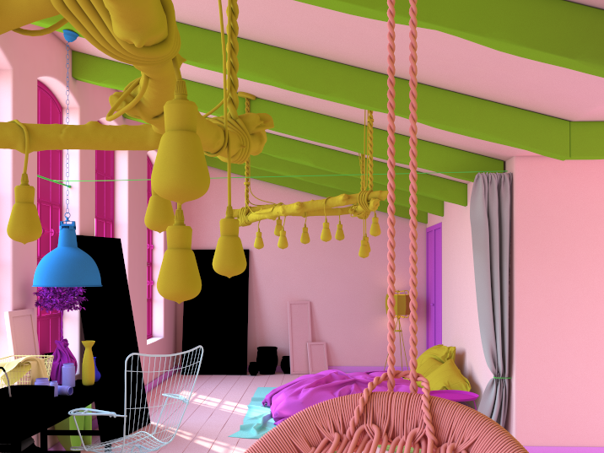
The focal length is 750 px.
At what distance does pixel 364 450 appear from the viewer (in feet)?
3.92

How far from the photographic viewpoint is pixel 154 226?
8.01 ft

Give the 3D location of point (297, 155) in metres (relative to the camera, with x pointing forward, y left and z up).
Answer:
(9.79, 0.06, 0.92)

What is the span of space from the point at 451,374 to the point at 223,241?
735 centimetres

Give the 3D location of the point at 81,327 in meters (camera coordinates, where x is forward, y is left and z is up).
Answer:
(8.05, 2.40, -1.10)

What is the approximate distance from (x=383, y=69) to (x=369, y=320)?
819 cm

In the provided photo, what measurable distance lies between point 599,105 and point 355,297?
8509 millimetres

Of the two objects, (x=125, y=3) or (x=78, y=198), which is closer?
(x=125, y=3)

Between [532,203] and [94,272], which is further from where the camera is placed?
[532,203]

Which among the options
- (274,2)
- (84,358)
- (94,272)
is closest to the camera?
(274,2)

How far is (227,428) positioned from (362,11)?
5.94m

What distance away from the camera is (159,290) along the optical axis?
1671 mm

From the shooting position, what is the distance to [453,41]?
4675 mm

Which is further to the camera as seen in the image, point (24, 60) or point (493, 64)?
point (24, 60)

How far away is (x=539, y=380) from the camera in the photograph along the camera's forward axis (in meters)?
7.25

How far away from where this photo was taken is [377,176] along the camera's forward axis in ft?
32.0

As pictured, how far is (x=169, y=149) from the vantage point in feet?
4.15

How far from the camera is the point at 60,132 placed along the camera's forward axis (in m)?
2.31

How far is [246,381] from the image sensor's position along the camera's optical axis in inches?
476

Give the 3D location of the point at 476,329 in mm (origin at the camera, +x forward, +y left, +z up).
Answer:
(9072, -2112, -1250)

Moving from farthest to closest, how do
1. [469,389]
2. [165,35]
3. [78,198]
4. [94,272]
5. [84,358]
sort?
1. [469,389]
2. [78,198]
3. [84,358]
4. [94,272]
5. [165,35]

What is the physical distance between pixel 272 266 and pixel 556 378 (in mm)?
6885

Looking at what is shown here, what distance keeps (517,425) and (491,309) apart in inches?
45.4
